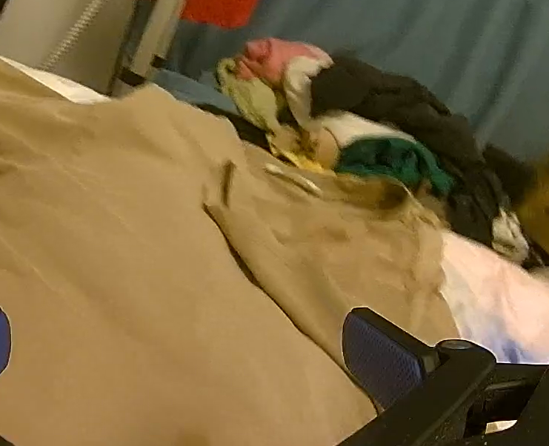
Query: Is the spot at <516, 65> farther from the camera than the tan shirt @ <114, 213>? Format: JSON
Result: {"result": true}
Query: Which is closer: the spot at <423, 97>, the spot at <293, 371>? Format: JSON
Result: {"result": "spot at <293, 371>"}
Query: Please tell me the depth of the spot at <435, 166> as seen from the camera. I need it in m. Format: JSON
Result: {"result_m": 1.267}
Query: For the log: distance between the spot at <293, 371> and the tan shirt @ <114, 213>? I need it in m. Format: JSON
Result: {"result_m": 0.148}
